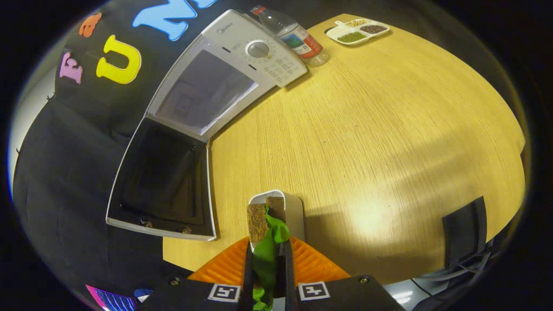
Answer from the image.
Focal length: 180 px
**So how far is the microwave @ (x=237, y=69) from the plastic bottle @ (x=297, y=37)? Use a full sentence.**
The actual distance between the microwave @ (x=237, y=69) and the plastic bottle @ (x=297, y=37) is close to 155 millimeters.

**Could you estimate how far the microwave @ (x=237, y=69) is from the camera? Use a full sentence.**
The microwave @ (x=237, y=69) has a depth from the camera of 348 millimeters.

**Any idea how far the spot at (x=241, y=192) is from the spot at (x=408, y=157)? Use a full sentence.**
The Euclidean distance from the spot at (x=241, y=192) to the spot at (x=408, y=157) measures 298 millimeters.

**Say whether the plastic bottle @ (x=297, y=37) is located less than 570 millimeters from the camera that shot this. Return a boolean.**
True

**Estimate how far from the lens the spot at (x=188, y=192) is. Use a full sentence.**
The camera is separated from the spot at (x=188, y=192) by 354 millimeters.

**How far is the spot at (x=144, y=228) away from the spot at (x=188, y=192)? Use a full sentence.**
The spot at (x=188, y=192) lies at a distance from the spot at (x=144, y=228) of about 150 millimeters.

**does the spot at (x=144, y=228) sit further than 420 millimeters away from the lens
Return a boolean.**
False

